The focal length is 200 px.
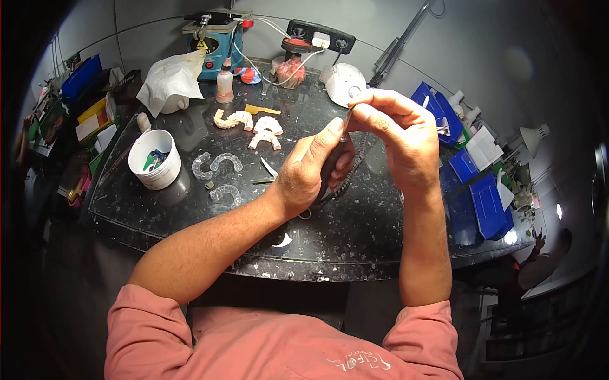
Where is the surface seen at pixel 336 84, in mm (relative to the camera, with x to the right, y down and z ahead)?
(72, -291, 461)

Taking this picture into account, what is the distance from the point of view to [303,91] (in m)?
0.49

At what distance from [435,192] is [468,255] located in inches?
17.46

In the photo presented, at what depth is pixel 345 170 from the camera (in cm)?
22.9

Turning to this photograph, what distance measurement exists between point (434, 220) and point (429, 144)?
3.75 inches

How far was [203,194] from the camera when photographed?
29.7 cm

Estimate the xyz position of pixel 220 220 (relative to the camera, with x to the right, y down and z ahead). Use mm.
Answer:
(-106, 33, 214)

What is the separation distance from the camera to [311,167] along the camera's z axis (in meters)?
0.19

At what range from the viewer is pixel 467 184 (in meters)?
0.54

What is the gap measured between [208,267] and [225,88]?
36.7cm

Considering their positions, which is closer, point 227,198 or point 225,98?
point 227,198

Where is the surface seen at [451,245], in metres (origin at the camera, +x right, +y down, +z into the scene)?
(0.377, 0.141, 0.407)

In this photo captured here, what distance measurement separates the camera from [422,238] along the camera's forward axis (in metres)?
0.22

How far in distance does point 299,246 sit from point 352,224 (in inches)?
4.33

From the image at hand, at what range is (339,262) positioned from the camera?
1.044ft

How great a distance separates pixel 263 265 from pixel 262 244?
3.4 cm

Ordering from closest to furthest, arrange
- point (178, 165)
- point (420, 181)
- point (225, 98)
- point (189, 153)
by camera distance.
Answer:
point (420, 181)
point (178, 165)
point (189, 153)
point (225, 98)

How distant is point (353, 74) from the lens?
460mm

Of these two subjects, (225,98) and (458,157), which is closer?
(225,98)

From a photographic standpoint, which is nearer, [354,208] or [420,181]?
[420,181]

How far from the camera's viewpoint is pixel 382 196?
1.323ft

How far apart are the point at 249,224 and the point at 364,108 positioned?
0.17 metres

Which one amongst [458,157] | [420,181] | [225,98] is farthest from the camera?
[458,157]
